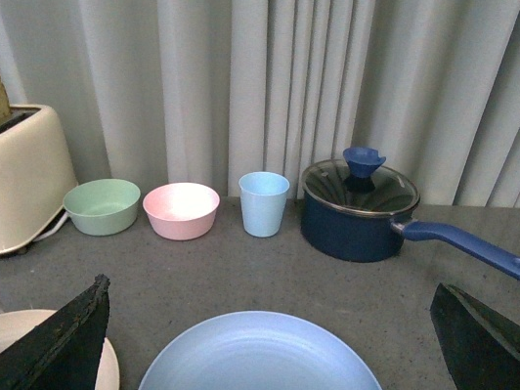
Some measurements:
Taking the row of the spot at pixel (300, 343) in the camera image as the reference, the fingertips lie above it.
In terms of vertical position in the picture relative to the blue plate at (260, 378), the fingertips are further up.
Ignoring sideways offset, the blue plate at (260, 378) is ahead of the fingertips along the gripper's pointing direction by 0.17 metres.
